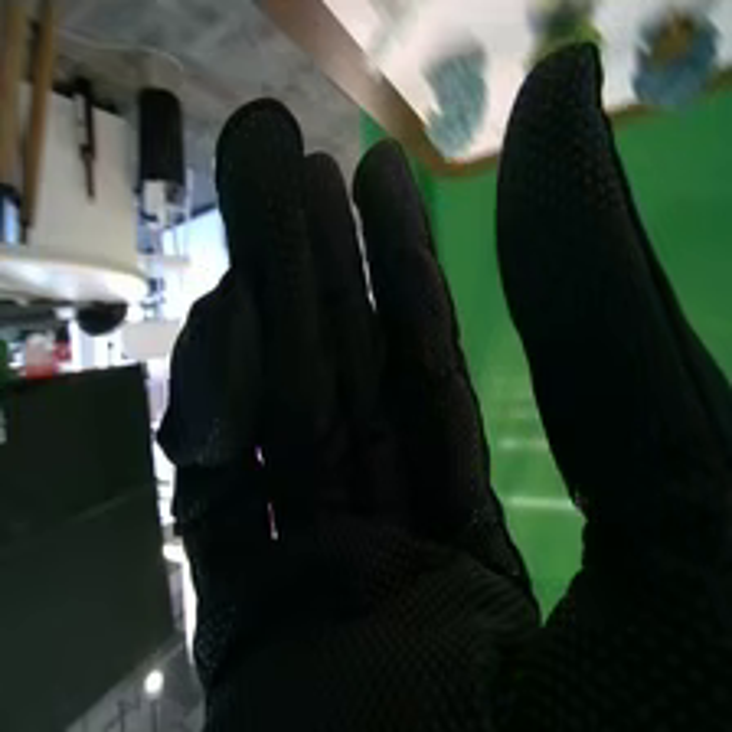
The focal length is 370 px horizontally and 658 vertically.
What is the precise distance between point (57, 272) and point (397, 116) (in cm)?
55.8

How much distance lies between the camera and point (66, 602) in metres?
0.645

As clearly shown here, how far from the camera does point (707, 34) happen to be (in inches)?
9.42

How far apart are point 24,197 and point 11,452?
1.011 ft

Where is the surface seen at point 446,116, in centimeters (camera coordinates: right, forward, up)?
(5.5, 26.7, 10.1)

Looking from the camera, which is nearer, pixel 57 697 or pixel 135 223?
pixel 57 697

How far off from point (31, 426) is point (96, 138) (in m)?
1.578

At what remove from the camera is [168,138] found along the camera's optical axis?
186.2 centimetres

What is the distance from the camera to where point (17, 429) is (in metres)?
0.603

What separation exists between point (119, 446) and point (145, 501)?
8.8 centimetres

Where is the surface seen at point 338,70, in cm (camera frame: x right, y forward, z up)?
(-2.2, 25.5, 11.4)

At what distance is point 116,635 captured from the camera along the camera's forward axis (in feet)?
2.339

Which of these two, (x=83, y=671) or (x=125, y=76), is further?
(x=125, y=76)

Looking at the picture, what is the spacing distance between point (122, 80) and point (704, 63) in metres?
2.137

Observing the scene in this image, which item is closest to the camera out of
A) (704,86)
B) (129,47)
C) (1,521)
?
(704,86)

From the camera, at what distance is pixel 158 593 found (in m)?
0.802

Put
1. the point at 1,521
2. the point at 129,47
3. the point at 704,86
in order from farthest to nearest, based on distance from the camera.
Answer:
the point at 129,47 > the point at 1,521 > the point at 704,86

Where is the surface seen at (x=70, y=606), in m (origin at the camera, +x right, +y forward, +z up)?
(-0.530, 0.648, -0.242)

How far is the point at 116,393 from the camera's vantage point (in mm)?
750

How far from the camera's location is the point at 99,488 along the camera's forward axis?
708 mm

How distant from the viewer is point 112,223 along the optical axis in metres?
1.853

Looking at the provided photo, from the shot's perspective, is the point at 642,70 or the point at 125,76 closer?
the point at 642,70

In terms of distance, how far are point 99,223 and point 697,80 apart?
2.216m
